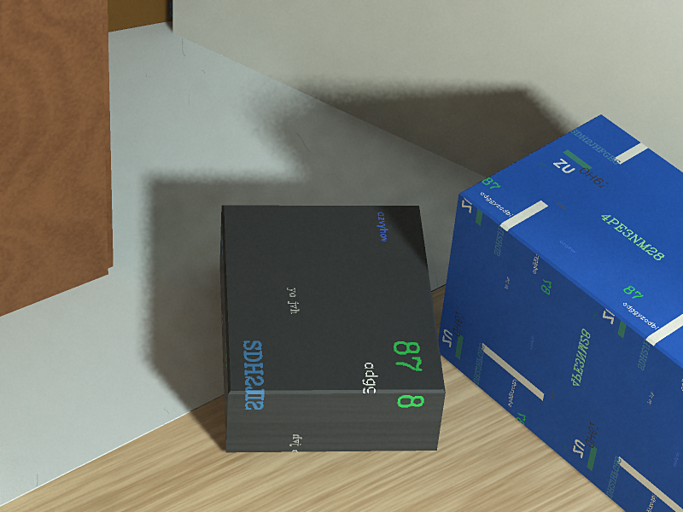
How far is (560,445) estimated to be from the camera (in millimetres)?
655

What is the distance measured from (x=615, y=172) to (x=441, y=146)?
0.124 metres

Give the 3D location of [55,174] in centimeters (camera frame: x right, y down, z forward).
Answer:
(-9.5, -2.7, 66.0)

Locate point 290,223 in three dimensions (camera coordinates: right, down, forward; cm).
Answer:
(-1.8, -1.1, 68.7)

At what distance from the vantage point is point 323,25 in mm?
759

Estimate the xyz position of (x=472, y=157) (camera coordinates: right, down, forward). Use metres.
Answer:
(0.050, -0.038, 0.755)

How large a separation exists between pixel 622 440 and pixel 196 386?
0.477ft

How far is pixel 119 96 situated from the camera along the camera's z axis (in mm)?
778

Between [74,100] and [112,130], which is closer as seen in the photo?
[74,100]

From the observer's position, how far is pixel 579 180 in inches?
25.39

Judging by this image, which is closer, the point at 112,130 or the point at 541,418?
the point at 541,418

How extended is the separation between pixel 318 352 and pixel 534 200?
0.085m

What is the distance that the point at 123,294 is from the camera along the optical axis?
69.9cm

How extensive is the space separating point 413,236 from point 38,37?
151mm

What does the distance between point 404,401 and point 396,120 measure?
0.163 metres

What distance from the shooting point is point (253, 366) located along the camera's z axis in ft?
2.091

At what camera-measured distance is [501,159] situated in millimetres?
747

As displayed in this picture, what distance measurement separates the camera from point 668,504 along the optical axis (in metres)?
0.622

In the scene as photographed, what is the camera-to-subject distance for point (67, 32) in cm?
62.3

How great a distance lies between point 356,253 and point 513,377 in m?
0.069
